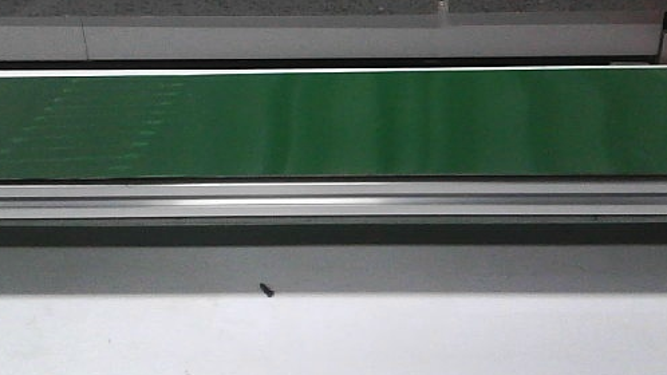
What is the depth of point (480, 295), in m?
0.357
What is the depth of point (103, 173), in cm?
34.5
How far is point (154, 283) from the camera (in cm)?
37.0
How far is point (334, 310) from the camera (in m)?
0.349
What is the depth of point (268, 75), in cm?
46.5
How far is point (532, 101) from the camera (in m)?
0.416
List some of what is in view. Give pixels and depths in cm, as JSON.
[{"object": "small black screw", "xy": [269, 292], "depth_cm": 36.1}, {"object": "aluminium conveyor frame", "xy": [547, 198], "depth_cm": 34.5}]
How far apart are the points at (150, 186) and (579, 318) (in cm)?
23.2
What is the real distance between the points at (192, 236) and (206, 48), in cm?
32.3
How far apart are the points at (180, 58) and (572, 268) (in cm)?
46.8
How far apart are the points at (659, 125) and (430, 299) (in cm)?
16.9
